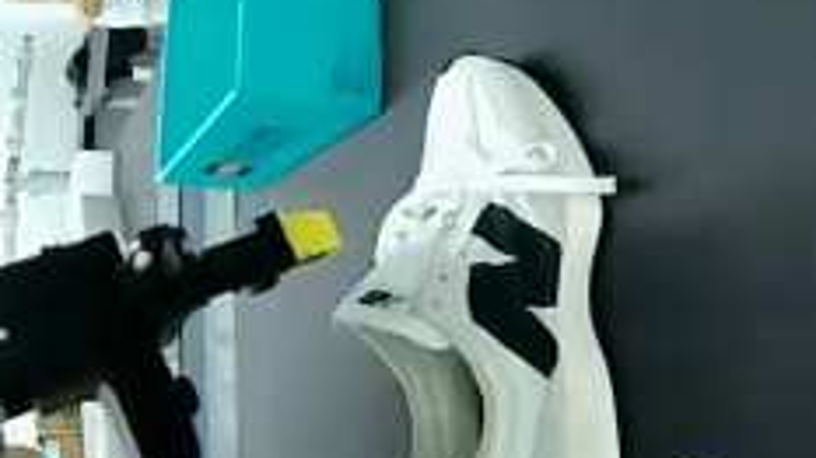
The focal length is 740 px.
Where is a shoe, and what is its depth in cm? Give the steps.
Position in the image: (471, 305)
Edges: (351, 295), (589, 288)
Span in the image = sqrt((589 - 351)^2 + (295 - 288)^2) = 238 px
Real span ≈ 13.4 cm
Depth = focal length * real span / span in the image = 740 * 13.4 / 238 = 41.7 cm
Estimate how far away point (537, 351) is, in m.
0.39
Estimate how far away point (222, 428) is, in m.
1.10
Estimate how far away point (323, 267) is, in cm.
76.7
